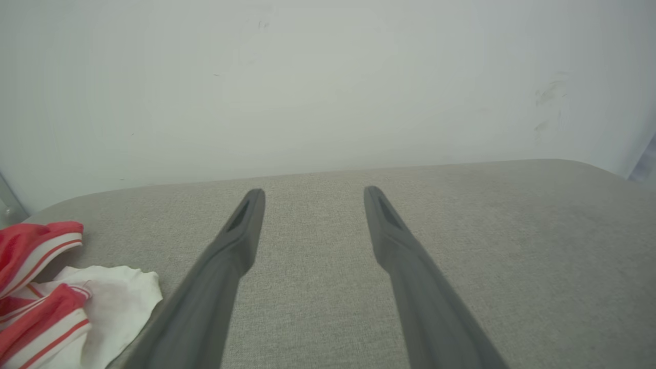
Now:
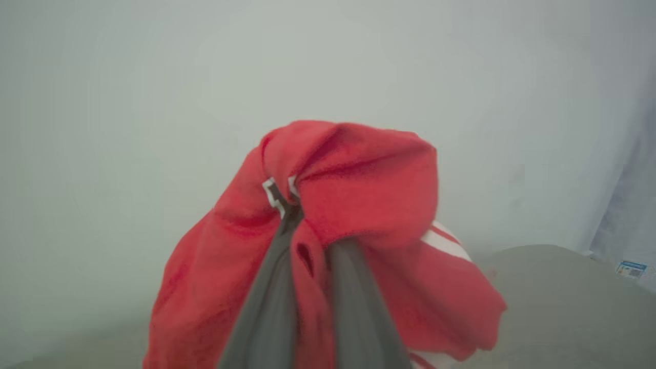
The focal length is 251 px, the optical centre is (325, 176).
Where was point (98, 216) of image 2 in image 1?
[143, 97]
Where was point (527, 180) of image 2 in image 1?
[549, 95]
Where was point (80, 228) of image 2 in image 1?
[129, 108]
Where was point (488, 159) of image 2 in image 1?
[508, 66]
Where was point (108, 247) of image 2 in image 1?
[152, 127]
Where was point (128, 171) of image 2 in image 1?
[167, 55]
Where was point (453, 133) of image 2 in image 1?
[472, 33]
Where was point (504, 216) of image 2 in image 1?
[521, 131]
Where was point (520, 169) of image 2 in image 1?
[543, 81]
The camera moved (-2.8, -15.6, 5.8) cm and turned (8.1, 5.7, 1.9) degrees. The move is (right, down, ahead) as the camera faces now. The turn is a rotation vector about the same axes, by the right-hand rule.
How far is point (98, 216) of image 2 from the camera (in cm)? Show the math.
In image 1: (143, 97)
Lens distortion: too large to triangulate
Estimated depth ≈ 44.6 cm
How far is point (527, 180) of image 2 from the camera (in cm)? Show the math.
In image 1: (549, 95)
Lens distortion: too large to triangulate
Estimated depth ≈ 68.8 cm
